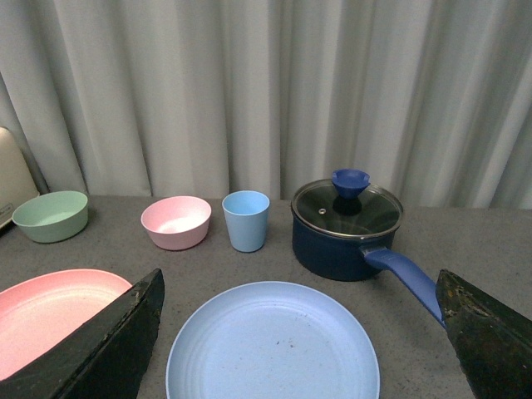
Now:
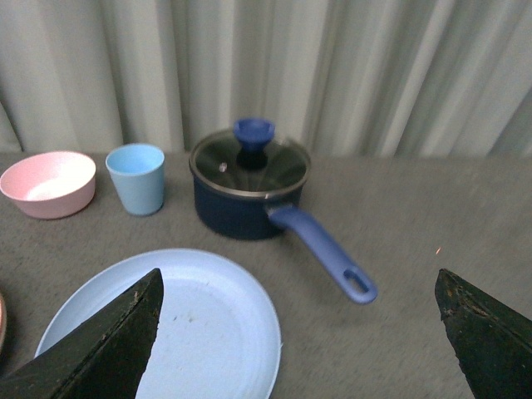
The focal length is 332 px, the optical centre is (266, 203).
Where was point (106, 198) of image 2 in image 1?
[216, 236]
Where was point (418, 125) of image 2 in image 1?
[516, 177]
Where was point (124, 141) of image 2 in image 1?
[229, 190]
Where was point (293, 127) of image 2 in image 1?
[382, 179]
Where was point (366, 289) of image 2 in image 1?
hidden
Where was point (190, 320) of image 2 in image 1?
[291, 346]
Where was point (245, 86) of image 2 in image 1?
[338, 142]
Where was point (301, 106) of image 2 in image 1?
[390, 160]
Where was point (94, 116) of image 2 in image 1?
[210, 168]
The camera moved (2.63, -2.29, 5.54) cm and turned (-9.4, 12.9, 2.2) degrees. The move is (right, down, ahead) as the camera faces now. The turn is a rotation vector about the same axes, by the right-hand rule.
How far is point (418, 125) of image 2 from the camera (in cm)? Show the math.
Same point in image 1: (516, 177)
Lens distortion: small
Corrected for the turn = (516, 177) rotated by (9.4, -12.9, -2.2) degrees = (417, 120)
Parallax in y = 120 - 125 = -5 px, too small to triangulate
Depth by eye ≈ 71.3 cm
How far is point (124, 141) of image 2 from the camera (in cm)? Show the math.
Same point in image 1: (229, 190)
Lens distortion: small
Corrected for the turn = (229, 190) rotated by (9.4, -12.9, -2.2) degrees = (147, 135)
Parallax in x = 147 - 124 = 23 px
Pixels from centre = 147 - 266 = -119 px
Depth = (focal length * move right - pixels from centre * move ahead) / parallax = (332 * 2.63 - (-119) * 5.54) / 23 = (873.16 - (-659.26)) / 23 = 1532.42 / 23 = 66.6 cm
